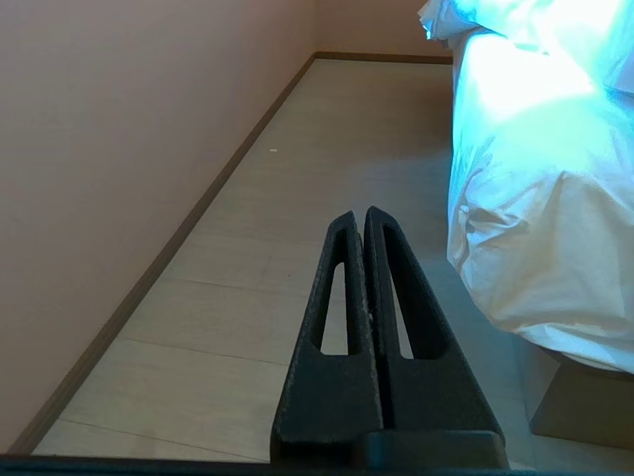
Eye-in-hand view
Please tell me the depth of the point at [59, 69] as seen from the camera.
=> Approximately 77.9 centimetres.
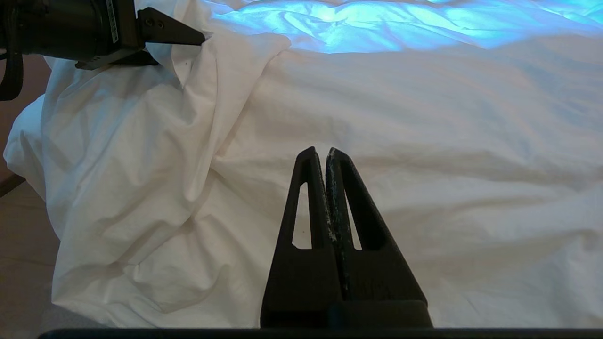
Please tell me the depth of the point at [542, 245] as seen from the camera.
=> Approximately 27.5 centimetres.
